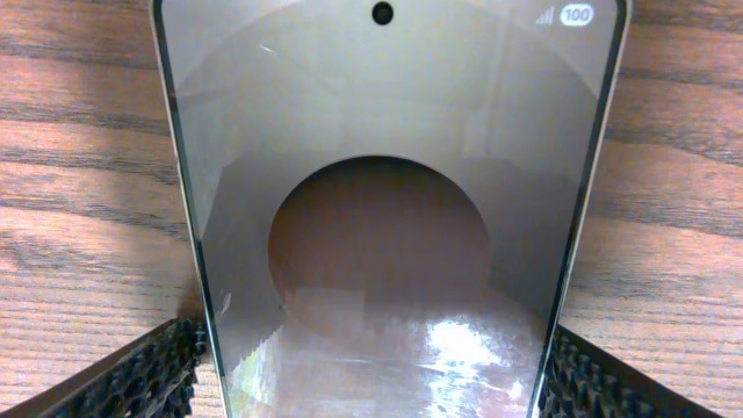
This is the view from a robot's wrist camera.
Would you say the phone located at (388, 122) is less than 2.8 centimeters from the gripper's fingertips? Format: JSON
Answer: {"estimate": false}
